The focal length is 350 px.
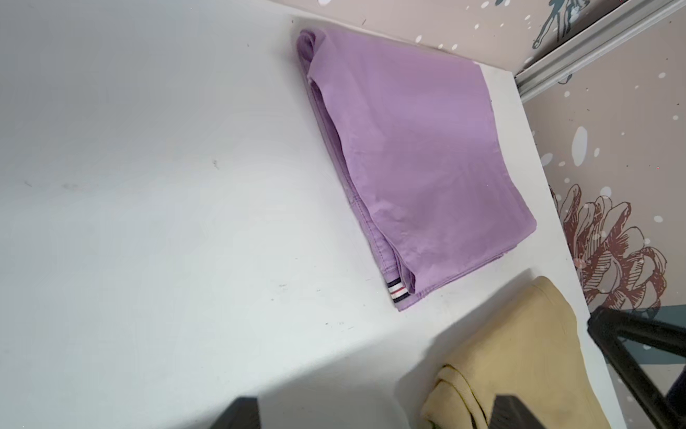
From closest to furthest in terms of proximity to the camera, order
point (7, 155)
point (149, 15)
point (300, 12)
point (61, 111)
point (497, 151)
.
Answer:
1. point (7, 155)
2. point (61, 111)
3. point (149, 15)
4. point (300, 12)
5. point (497, 151)

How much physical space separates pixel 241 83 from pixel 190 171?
95 millimetres

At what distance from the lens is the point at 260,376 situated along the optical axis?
270 millimetres

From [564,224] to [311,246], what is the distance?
0.550 m

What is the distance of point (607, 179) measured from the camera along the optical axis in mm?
565

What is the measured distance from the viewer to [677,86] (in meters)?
0.476

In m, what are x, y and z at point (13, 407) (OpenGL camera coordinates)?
(-0.173, -0.096, -0.206)

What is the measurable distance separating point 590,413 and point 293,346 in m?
0.402

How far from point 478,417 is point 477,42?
505mm

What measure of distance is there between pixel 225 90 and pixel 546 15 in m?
0.526

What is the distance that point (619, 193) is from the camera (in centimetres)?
55.2

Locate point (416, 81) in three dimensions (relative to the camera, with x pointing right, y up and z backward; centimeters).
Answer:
(9.1, 15.1, -41.9)

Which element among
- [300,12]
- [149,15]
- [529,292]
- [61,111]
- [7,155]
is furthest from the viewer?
[529,292]

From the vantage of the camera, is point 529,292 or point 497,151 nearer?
point 529,292

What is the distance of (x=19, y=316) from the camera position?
0.217 metres

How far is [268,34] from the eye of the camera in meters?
0.362

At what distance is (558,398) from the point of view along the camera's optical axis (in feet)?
1.289

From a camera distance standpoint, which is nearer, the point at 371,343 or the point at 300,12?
the point at 371,343

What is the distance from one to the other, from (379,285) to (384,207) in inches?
2.86

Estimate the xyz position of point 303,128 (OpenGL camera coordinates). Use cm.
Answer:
(-3.7, 7.9, -35.3)

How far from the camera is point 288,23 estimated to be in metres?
0.378

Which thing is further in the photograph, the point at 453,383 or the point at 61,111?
the point at 453,383

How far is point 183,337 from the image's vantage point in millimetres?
253
